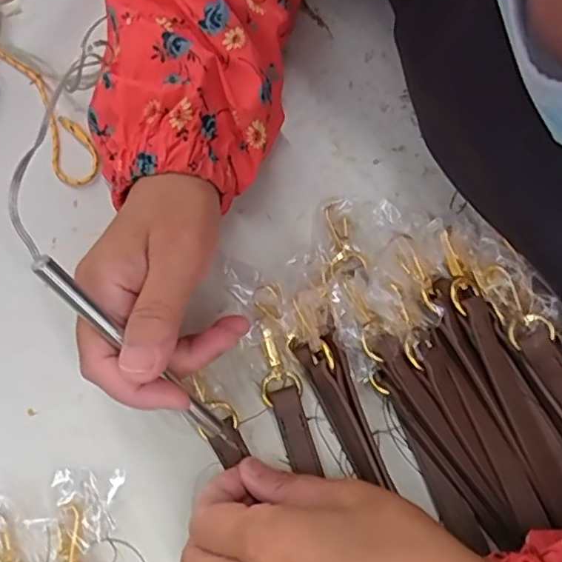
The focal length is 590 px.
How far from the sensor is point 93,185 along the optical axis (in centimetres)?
36.1

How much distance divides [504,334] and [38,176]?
0.290m

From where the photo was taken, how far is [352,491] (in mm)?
265

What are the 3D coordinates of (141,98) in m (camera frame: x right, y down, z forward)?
(-0.070, -0.091, 0.294)

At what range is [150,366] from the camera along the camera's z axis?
245mm

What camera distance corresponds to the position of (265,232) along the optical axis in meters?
0.351

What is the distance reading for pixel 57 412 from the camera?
1.063ft

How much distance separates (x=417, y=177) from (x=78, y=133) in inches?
8.33

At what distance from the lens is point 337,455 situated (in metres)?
0.314

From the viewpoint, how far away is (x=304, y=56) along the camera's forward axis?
0.381 m

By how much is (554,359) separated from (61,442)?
0.265m

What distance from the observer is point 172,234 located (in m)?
0.266

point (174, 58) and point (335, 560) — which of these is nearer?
point (335, 560)

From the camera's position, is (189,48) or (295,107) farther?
(295,107)

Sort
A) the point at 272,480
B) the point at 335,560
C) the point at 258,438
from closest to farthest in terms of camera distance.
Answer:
the point at 335,560
the point at 272,480
the point at 258,438

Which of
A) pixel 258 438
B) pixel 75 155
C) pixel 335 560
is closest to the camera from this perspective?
pixel 335 560

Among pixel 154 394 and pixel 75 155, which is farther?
pixel 75 155

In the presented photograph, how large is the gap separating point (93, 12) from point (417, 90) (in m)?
0.227

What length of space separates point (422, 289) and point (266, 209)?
0.106 m

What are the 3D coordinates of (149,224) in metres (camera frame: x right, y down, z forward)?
(-0.060, -0.026, 0.268)

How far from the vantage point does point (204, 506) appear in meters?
0.270

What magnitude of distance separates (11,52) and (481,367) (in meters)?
0.341

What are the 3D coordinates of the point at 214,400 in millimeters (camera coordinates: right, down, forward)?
(-36, 65, 318)
